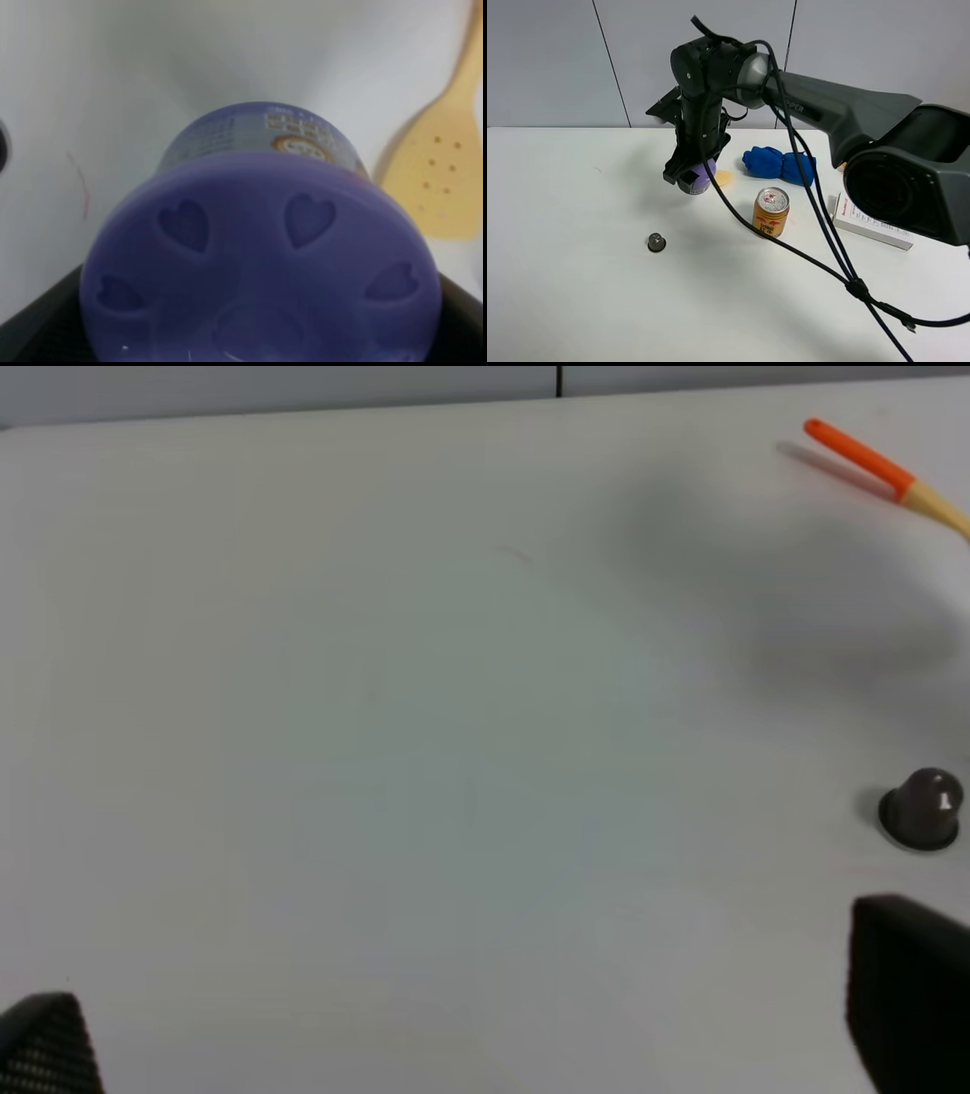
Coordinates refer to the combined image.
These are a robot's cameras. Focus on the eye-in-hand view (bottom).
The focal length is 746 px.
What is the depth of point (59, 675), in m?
0.46
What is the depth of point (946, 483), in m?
0.55
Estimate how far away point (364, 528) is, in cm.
54.5
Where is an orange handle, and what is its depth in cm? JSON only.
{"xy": [864, 460], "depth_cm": 54.3}
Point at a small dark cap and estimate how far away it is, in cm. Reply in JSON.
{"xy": [923, 809], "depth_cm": 35.5}
